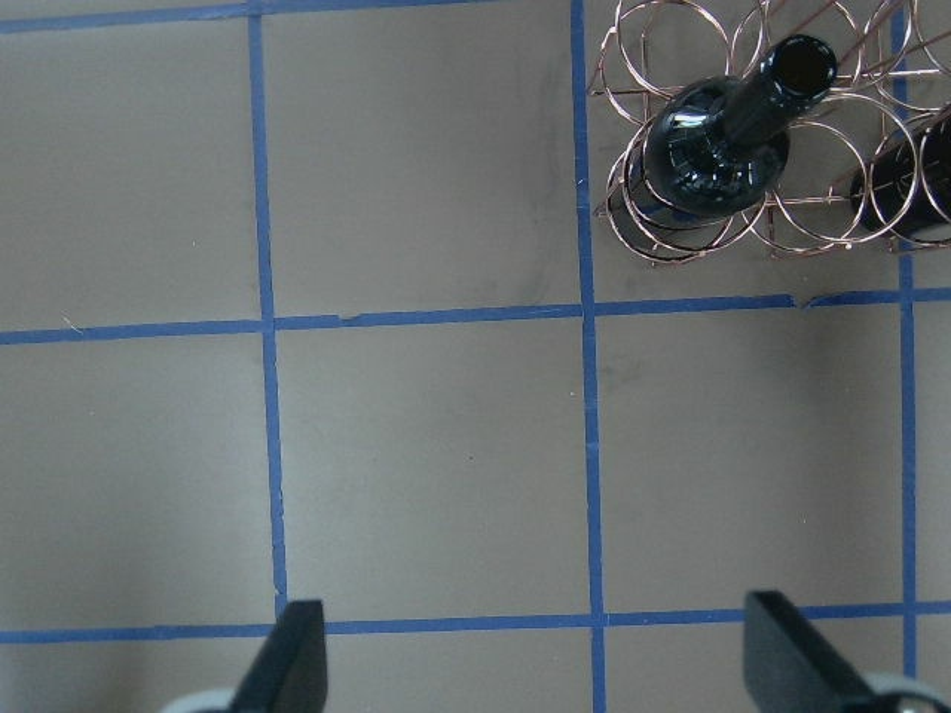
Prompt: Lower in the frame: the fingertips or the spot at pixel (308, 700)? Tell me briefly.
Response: In the frame, the spot at pixel (308, 700) appears lower than the fingertips.

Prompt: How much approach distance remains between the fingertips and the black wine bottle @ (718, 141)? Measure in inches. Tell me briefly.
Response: Looks like 7.3 inches.

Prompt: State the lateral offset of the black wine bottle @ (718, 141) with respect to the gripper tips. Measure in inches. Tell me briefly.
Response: Best guess: 4.1 inches right.

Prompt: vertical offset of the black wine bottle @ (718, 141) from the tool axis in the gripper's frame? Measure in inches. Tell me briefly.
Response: Target offset 5.7 inches up.

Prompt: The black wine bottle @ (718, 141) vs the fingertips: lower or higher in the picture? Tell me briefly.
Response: The black wine bottle @ (718, 141) is higher in the picture.

